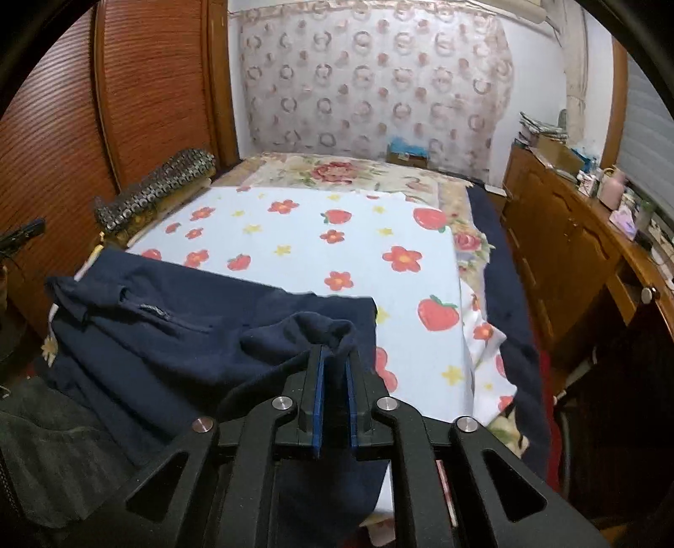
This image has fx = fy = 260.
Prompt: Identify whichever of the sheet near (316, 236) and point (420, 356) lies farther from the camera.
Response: the sheet near (316, 236)

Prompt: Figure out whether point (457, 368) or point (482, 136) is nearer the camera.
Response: point (457, 368)

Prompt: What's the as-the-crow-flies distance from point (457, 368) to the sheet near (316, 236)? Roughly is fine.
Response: 264 millimetres

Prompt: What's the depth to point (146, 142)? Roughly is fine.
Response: 820 millimetres

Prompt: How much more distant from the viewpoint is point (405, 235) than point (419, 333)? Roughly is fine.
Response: 127 millimetres

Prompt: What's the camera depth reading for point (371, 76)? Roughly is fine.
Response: 1543 millimetres

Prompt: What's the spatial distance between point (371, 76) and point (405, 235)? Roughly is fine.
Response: 1943 millimetres

